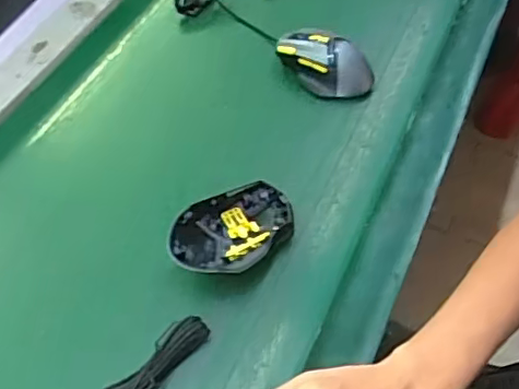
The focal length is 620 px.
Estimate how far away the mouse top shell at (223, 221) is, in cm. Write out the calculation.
Edges: (169, 252), (292, 210)
Actual size ≈ 12.0 cm
Apparent size = sqrt((292 - 169)^2 + (252 - 210)^2) = 130 px
Distance from the camera = focal length * actual size / apparent size = 620 * 12.0 / 130 = 57.2 cm
